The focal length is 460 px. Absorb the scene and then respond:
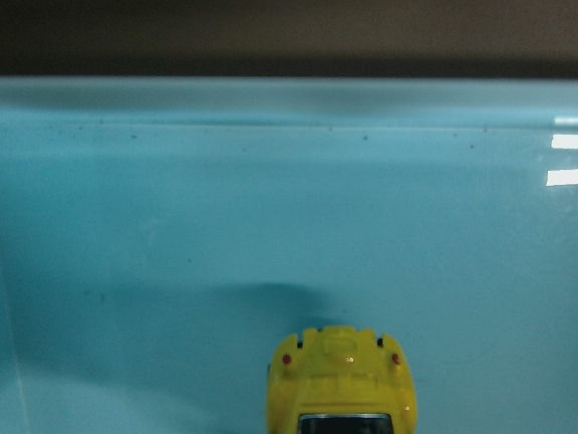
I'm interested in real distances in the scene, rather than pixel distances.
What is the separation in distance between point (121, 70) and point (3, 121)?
49mm

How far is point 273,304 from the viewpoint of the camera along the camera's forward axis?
0.585 feet

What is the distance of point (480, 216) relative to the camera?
16.4 cm

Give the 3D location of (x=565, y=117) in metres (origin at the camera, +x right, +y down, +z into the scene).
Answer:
(0.093, -0.034, 0.155)

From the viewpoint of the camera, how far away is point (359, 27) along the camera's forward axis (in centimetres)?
15.4

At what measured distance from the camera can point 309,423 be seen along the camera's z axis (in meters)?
0.11

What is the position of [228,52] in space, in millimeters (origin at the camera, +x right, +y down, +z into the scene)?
(-21, -56, 160)

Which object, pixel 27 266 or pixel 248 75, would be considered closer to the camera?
pixel 248 75

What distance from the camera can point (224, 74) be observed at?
0.16 metres

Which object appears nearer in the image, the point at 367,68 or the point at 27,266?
the point at 367,68

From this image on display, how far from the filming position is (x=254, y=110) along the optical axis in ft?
0.53

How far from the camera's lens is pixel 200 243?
175 millimetres

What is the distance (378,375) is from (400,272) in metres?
0.05

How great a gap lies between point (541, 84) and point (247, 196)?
0.351 feet

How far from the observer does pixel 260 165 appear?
0.17 metres

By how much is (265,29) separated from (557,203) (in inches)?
4.63

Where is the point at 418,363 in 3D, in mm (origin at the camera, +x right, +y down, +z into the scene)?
(50, 57, 178)

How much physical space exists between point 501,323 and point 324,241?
0.07 meters

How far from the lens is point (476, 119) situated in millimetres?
157

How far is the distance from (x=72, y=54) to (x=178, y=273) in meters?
0.09
